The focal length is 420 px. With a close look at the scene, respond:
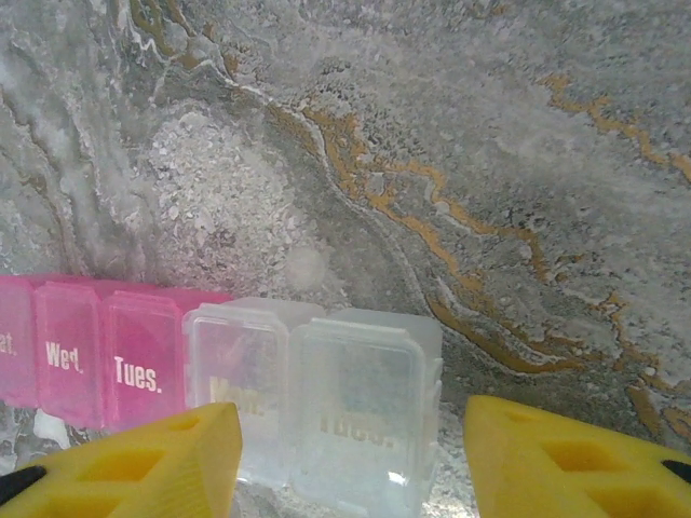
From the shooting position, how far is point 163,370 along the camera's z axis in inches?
4.02

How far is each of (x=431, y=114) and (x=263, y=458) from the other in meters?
0.09

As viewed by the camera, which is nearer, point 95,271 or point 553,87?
point 553,87

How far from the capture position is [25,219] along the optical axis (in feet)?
0.52

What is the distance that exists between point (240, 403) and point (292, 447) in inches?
0.60

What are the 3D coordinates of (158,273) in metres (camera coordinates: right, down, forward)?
(-0.059, 0.004, 0.132)

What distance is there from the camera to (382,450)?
0.283ft

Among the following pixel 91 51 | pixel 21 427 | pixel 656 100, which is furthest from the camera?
pixel 21 427

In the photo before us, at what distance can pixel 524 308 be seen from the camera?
91 mm

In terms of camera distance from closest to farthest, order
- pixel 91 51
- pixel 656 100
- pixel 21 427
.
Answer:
pixel 656 100
pixel 91 51
pixel 21 427

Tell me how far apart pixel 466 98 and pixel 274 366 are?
0.239ft

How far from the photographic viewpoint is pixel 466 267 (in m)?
0.10

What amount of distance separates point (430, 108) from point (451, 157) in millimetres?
12

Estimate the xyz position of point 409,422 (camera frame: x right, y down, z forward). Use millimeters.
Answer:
(13, 33, 84)

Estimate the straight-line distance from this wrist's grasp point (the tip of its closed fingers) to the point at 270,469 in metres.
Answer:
0.02

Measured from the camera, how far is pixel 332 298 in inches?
4.29

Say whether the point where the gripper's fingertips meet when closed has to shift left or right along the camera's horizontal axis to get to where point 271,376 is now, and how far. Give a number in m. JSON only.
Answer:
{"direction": "left", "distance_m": 0.018}

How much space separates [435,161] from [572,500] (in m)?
0.07

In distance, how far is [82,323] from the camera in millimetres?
112

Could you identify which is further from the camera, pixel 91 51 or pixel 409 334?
pixel 91 51

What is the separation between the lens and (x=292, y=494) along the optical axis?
4.65 inches

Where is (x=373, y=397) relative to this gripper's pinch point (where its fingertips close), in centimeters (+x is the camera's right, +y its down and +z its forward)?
(0.4, -0.7, -0.6)

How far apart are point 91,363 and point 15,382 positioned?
3.7 centimetres

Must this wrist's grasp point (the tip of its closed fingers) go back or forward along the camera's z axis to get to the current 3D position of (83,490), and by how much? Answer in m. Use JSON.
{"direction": "back", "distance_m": 0.035}

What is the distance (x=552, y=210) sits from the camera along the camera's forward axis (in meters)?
0.09

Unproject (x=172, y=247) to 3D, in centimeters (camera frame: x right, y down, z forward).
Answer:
(-5.4, -0.4, 12.9)

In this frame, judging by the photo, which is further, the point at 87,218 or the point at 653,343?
the point at 87,218
